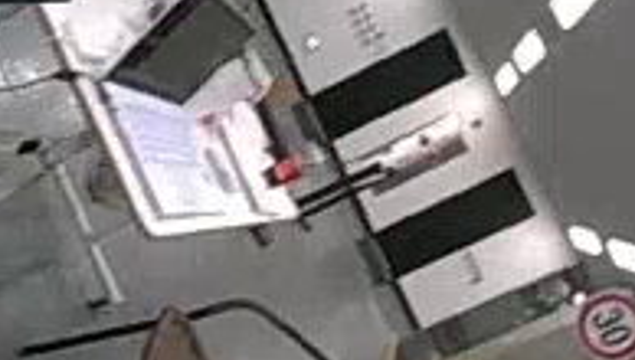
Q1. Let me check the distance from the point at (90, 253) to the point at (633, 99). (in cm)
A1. 412.8 cm

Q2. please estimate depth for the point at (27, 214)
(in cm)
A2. 210.1 cm

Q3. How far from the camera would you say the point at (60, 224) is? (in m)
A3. 2.264 m

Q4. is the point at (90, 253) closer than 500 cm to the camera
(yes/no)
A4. Yes

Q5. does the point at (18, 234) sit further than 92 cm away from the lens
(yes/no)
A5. Yes

